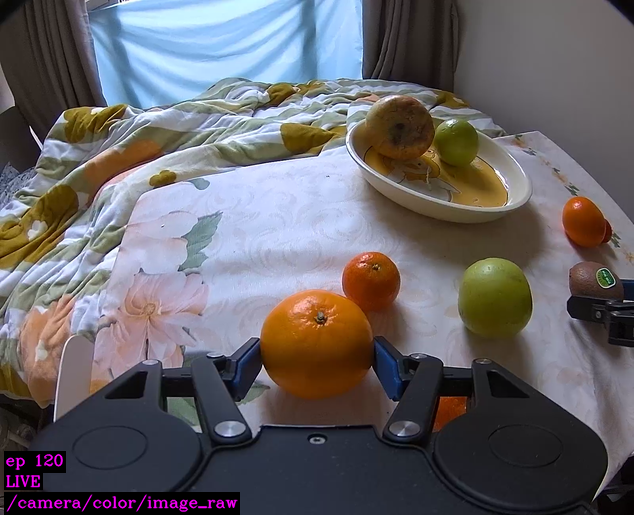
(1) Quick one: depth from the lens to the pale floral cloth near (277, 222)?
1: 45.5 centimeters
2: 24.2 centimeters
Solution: 2
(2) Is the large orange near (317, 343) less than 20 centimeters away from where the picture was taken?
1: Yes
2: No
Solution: 1
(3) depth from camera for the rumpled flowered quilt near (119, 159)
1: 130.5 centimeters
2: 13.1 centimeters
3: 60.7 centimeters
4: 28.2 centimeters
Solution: 3
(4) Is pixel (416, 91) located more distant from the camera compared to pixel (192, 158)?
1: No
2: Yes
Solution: 2
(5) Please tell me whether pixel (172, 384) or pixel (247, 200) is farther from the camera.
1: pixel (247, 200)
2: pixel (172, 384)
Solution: 1
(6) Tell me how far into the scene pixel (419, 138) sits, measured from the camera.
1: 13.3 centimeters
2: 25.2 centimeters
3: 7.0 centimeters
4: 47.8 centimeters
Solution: 2
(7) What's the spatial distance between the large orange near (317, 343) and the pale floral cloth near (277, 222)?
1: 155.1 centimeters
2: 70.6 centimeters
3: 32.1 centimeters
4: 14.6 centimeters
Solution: 4
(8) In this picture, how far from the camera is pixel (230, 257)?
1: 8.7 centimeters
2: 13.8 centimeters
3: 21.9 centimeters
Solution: 3
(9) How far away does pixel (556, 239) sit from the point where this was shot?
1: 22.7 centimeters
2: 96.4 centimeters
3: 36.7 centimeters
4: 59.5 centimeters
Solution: 1
